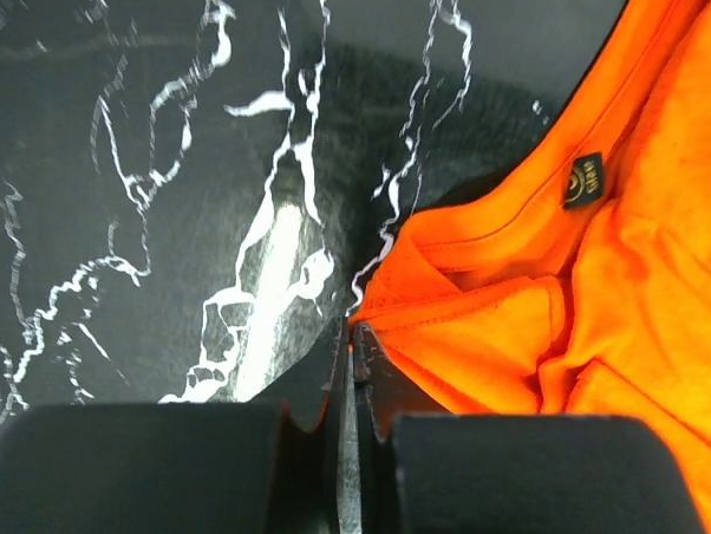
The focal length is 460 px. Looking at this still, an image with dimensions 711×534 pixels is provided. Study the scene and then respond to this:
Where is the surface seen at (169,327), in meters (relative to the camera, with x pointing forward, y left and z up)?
(0.187, 0.076, -0.025)

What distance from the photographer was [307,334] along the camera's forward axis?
0.608 ft

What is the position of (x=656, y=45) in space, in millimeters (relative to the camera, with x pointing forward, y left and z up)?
(151, -99, 73)

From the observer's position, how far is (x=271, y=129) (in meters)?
0.165

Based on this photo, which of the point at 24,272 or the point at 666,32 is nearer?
the point at 666,32

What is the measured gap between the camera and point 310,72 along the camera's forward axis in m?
0.160

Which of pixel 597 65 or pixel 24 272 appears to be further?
pixel 24 272

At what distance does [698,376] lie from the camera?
162 millimetres

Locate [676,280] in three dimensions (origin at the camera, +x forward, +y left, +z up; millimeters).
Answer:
(156, -110, -5)

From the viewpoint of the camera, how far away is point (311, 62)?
0.521 ft

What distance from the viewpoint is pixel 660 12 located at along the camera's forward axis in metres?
0.149

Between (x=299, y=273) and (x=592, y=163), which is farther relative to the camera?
(x=299, y=273)

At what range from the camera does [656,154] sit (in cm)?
14.7

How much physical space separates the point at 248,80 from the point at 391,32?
2.04 inches

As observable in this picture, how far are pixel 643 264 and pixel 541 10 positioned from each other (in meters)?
0.092

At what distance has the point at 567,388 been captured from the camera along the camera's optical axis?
16.5 centimetres

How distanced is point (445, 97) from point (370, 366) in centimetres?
10.3

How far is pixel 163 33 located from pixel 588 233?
16.2 centimetres

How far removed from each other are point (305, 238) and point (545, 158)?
90 mm

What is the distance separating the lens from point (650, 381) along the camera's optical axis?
6.49 inches

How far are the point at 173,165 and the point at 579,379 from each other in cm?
16.7
